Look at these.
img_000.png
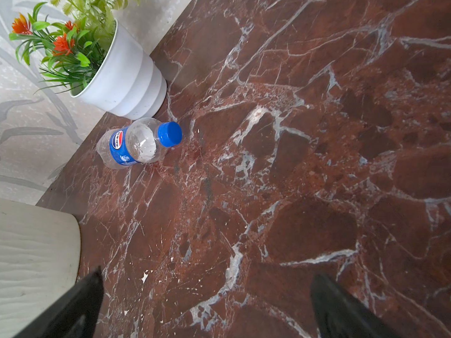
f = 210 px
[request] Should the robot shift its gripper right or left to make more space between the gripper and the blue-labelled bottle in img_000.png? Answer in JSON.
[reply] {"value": "right"}
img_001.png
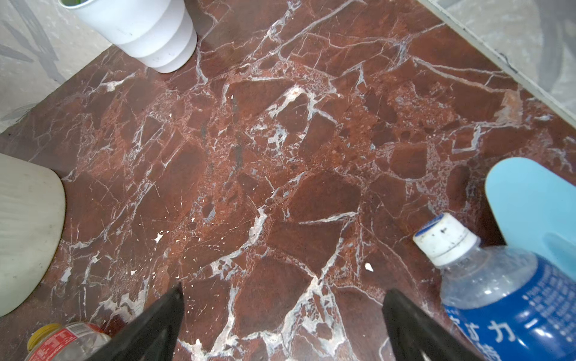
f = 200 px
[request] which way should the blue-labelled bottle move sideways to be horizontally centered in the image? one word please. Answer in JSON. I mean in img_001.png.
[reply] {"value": "left"}
